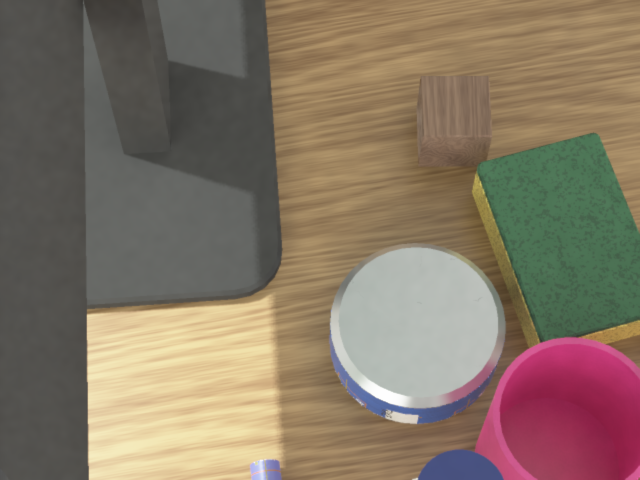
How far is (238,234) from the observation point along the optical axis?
758 mm

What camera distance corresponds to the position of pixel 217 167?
2.536 ft

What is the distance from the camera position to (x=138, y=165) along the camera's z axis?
2.537 ft

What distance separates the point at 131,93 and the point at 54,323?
233mm

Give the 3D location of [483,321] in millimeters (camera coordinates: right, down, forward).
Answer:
(79, 39, 713)

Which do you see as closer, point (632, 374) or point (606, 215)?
point (632, 374)

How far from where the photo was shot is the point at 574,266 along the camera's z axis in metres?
0.728

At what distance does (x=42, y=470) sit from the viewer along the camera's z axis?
46.2 cm

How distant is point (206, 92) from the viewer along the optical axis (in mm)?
791

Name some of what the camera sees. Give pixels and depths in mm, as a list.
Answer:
- cube (453, 120): 756 mm

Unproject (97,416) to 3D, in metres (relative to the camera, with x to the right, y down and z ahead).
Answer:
(-0.110, 0.087, 0.730)

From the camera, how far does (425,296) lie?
0.718 meters

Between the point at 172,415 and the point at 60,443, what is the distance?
229 mm

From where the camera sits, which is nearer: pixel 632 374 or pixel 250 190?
pixel 632 374

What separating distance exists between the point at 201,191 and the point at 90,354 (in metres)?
0.102

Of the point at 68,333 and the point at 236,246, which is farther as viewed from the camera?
the point at 236,246

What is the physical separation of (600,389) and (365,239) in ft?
0.487

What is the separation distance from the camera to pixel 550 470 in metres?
0.716
